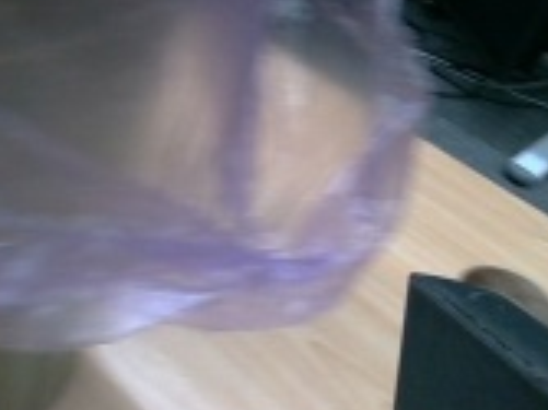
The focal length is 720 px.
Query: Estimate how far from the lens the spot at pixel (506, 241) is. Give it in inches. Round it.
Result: 16 in.
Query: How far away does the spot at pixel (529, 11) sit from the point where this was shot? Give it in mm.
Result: 1677 mm.
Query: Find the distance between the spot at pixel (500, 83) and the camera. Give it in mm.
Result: 1936 mm.
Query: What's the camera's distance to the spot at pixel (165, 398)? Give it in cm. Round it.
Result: 27 cm.
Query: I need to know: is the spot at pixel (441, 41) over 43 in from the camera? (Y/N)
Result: Y.
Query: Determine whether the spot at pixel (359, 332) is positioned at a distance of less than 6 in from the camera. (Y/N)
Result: N.
